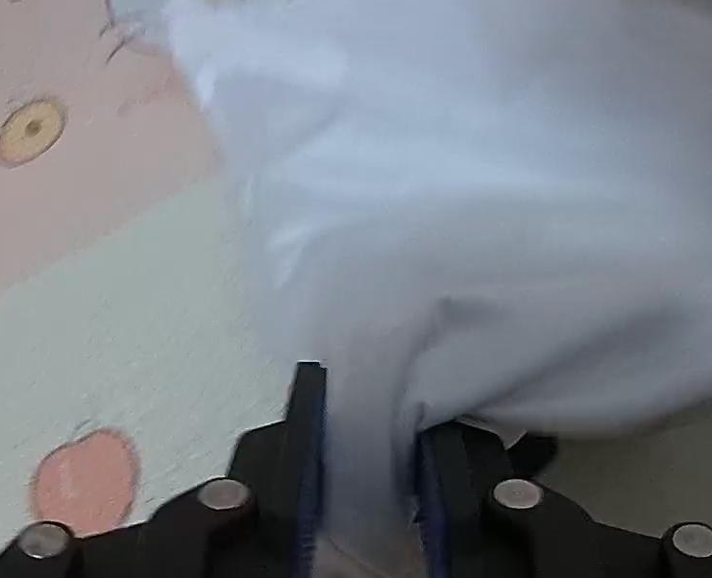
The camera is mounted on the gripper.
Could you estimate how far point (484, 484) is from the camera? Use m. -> ~0.087 m
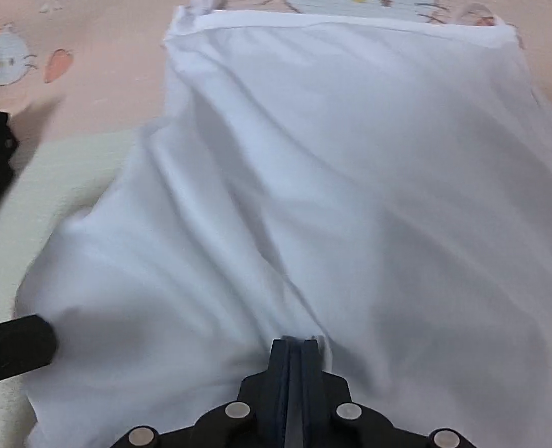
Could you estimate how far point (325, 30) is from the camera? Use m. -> ~0.231 m
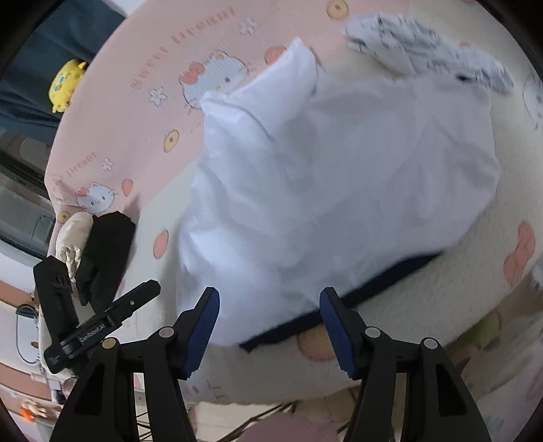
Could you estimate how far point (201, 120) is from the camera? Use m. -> ~0.435 m
